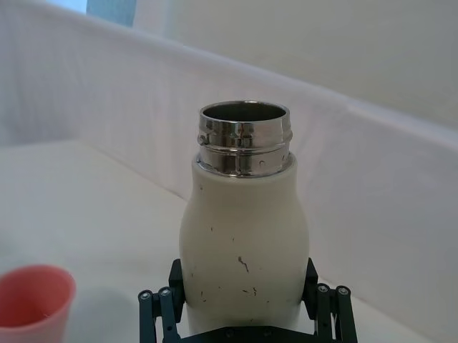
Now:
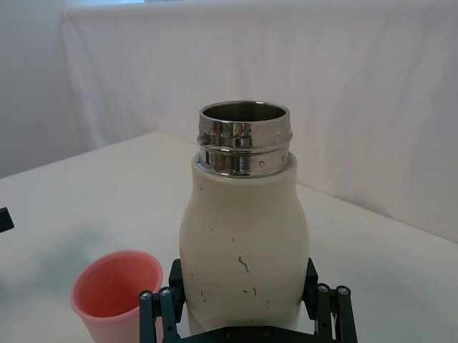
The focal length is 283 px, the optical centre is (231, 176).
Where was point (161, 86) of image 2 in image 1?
[91, 96]
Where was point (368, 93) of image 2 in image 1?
hidden
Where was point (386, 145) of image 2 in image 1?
hidden
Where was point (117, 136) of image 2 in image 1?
[26, 132]
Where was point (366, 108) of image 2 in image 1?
hidden
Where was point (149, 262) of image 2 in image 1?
[63, 277]
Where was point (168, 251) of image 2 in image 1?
[75, 266]
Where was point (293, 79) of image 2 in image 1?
hidden
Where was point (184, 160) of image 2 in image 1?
[102, 174]
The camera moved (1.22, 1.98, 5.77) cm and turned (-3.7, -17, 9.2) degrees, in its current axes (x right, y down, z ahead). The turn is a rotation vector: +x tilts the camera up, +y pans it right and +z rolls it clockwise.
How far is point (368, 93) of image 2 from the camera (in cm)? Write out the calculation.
Match in image 1: hidden, so can't triangulate
Depth ≈ 38.4 cm
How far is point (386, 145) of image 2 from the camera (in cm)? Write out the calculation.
Match in image 1: hidden, so can't triangulate
Depth ≈ 39.4 cm
